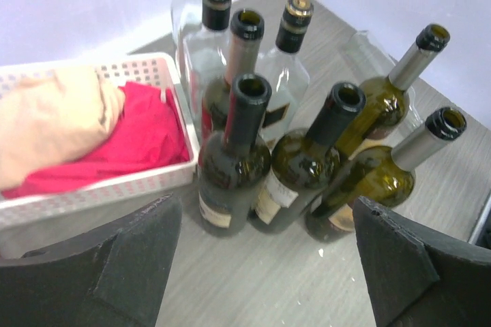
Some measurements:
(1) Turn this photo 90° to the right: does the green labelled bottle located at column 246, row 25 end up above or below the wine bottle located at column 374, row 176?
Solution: Above
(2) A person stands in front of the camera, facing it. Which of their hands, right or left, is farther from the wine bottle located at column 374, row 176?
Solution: Right
